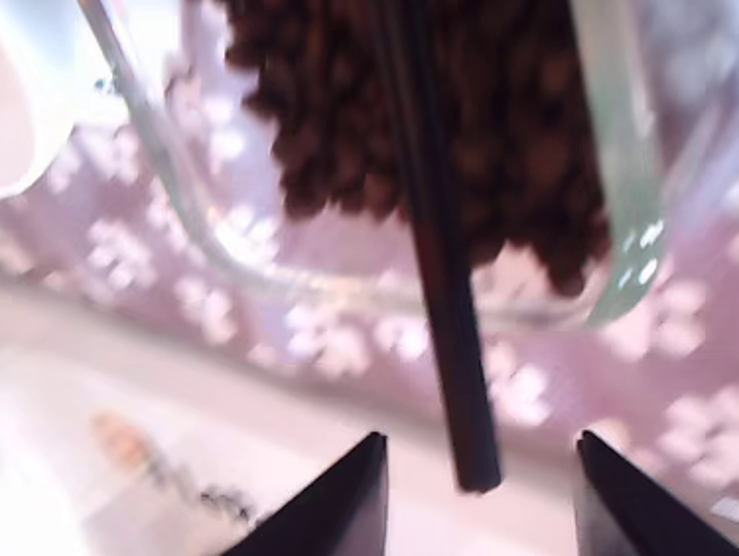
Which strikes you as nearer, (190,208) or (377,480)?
(377,480)

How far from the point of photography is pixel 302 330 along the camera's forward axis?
324 mm

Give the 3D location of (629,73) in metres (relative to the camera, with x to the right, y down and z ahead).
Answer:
(0.037, -0.029, 0.125)

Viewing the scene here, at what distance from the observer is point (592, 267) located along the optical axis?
151mm

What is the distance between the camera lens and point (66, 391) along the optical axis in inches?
18.25

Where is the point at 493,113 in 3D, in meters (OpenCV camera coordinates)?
(0.023, -0.030, 0.163)

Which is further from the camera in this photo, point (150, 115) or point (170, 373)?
point (170, 373)

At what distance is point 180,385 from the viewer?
0.389m

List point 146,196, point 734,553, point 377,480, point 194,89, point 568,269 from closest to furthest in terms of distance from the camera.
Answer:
point 734,553, point 377,480, point 568,269, point 194,89, point 146,196

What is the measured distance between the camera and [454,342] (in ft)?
0.463

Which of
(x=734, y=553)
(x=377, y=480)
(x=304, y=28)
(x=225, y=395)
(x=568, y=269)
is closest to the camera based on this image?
(x=734, y=553)

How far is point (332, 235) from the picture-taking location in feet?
0.936

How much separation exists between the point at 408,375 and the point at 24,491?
373 mm

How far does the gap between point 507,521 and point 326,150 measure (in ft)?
0.519

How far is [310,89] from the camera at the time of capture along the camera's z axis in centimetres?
20.7

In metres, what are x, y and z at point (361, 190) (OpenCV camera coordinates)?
(-0.002, -0.020, 0.204)

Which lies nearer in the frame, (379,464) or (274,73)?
(379,464)

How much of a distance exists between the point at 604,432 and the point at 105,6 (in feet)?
0.557

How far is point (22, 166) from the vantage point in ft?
0.878

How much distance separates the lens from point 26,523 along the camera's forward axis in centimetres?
61.0

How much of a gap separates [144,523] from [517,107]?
386 mm

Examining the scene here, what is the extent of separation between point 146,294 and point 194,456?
77 mm

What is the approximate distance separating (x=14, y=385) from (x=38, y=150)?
27.8cm
